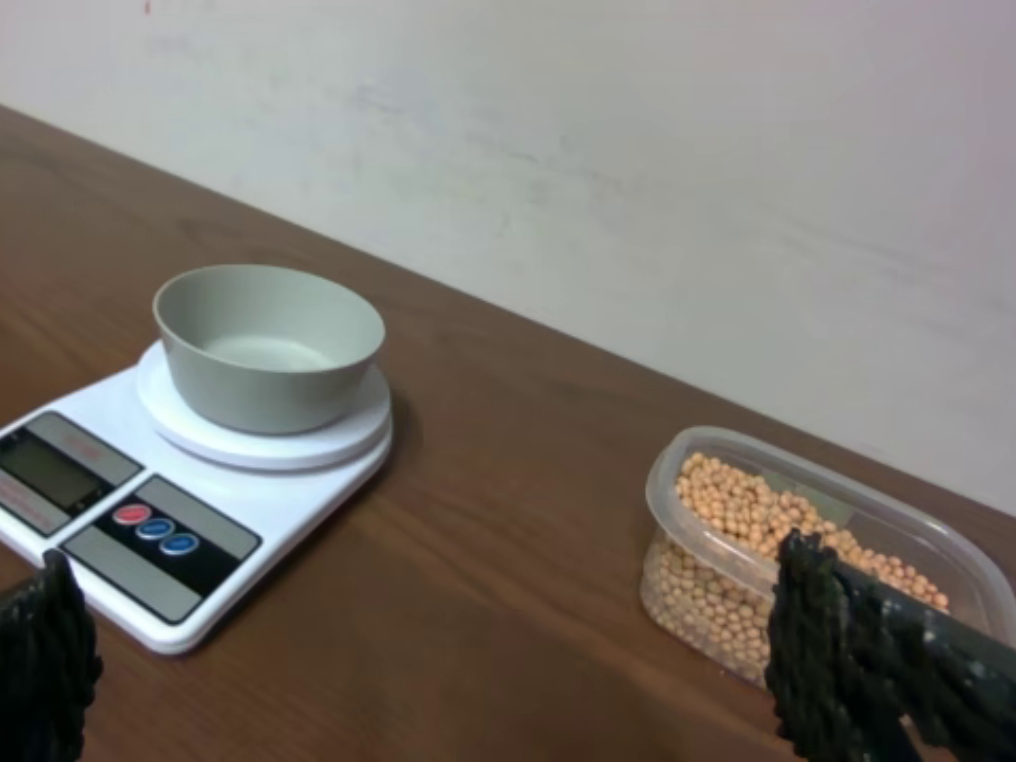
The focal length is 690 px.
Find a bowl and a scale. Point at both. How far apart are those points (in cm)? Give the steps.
Bowl: pixel (269, 335), depth ~ 41.5 cm
Scale: pixel (176, 500), depth ~ 32.1 cm
Difference across the image ~ 8.6 cm
Depth difference = 41.5 - 32.1 = 9.4 cm
Distance = sqrt(difference across the image**2 + depth difference**2) = sqrt(8.6**2 + 9.4**2) = 12.7 cm
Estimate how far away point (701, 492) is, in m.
0.340
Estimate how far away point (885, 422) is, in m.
0.560
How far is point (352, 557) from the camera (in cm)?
34.1
